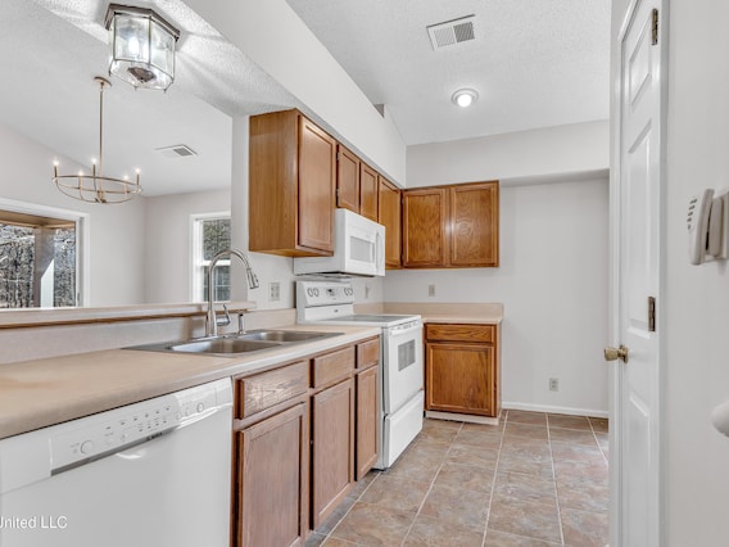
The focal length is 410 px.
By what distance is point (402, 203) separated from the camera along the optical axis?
4.07 meters

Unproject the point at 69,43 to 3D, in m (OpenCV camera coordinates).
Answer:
(-1.95, -1.52, 2.74)

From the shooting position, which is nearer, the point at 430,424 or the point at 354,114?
the point at 354,114

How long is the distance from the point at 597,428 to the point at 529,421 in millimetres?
513

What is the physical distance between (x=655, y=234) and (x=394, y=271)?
3.28m

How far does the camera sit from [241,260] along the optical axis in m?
2.17

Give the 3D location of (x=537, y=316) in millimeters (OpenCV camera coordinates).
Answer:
(1611, 401, 3837)

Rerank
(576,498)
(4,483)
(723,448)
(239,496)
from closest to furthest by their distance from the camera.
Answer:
(723,448), (4,483), (239,496), (576,498)

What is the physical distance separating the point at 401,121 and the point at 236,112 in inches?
68.1

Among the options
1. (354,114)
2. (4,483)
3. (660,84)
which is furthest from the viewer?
(354,114)

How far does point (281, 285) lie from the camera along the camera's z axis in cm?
269

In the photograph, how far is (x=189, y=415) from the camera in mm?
1143

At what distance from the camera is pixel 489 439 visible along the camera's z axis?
3.09m

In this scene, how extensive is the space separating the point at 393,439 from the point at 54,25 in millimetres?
3340

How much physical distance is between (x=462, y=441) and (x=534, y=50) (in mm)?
2781

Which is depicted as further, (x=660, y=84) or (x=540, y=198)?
(x=540, y=198)

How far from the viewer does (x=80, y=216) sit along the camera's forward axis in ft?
15.4

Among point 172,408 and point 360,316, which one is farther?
point 360,316

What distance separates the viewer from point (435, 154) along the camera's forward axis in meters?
3.94

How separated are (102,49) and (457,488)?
3.62 metres

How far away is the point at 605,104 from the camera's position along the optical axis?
323cm

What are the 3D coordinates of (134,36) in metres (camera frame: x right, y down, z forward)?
(-0.84, -0.86, 1.51)

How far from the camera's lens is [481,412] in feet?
11.2
